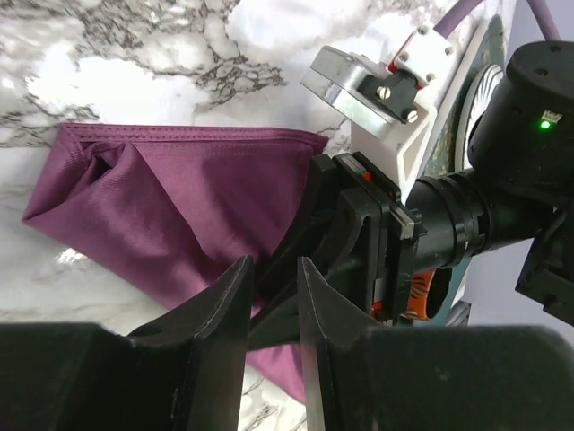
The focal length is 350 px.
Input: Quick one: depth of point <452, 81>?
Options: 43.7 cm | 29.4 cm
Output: 43.7 cm
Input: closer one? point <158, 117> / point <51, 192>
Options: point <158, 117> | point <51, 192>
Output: point <51, 192>
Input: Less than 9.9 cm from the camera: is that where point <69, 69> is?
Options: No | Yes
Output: No
